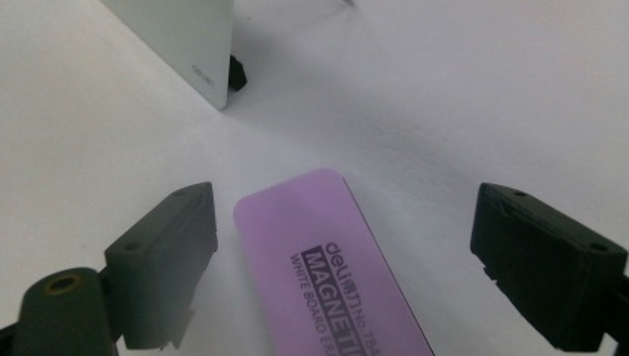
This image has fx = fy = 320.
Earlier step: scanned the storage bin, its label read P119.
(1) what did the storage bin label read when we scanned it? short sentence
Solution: The storage bin label read P119.
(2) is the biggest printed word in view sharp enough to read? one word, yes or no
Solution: Yes
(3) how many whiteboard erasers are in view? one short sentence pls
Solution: There is one whiteboard eraser in view.
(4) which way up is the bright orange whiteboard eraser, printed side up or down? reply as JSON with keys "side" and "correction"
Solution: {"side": "up", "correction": "the eraser is purple, not orange"}
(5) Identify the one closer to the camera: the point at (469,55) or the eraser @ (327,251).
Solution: eraser @ (327,251)
